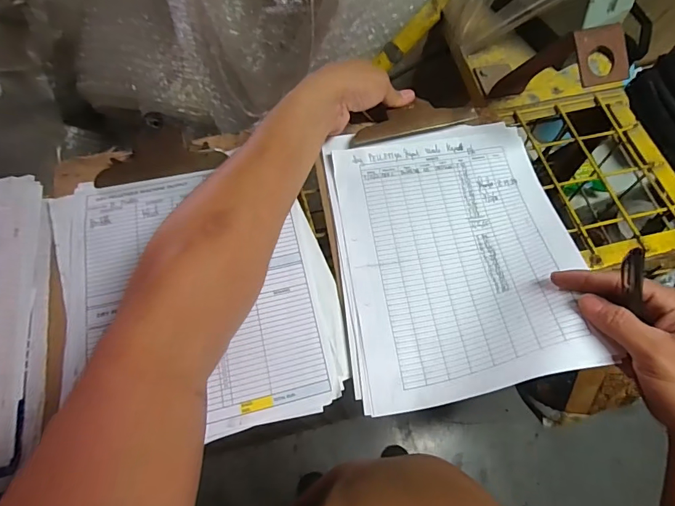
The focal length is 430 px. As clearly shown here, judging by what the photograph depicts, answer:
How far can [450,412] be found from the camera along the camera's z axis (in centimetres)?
152.6

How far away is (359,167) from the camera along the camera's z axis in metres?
0.47

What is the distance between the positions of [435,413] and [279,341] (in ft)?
4.25

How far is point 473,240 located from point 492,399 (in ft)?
4.25

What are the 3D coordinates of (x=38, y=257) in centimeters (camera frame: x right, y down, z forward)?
(-28.7, 0.4, 43.5)

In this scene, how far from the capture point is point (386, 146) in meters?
0.48

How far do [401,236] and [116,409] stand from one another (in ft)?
0.95

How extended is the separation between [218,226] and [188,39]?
0.90 metres

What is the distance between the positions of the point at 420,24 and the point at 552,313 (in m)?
0.48

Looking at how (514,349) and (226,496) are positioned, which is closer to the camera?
(514,349)

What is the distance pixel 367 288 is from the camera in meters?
0.42

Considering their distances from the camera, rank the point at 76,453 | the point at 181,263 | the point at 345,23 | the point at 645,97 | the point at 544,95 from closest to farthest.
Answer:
the point at 76,453 → the point at 181,263 → the point at 544,95 → the point at 345,23 → the point at 645,97

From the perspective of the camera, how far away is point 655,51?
1015 mm

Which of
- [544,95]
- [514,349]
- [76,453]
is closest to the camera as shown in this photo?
[76,453]

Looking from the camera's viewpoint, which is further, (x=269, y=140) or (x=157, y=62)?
(x=157, y=62)

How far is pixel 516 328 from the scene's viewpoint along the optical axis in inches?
14.44

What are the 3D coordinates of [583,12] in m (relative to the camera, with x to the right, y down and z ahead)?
(0.284, -0.278, 0.473)

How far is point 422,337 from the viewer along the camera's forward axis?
0.39 meters

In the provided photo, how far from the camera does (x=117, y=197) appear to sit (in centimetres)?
46.3

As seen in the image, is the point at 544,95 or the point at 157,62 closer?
the point at 544,95

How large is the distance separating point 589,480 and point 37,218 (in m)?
1.65

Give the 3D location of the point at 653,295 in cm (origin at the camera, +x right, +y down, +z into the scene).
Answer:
(24.1, 3.3, 30.8)

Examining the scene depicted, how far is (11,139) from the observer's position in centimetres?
133.5
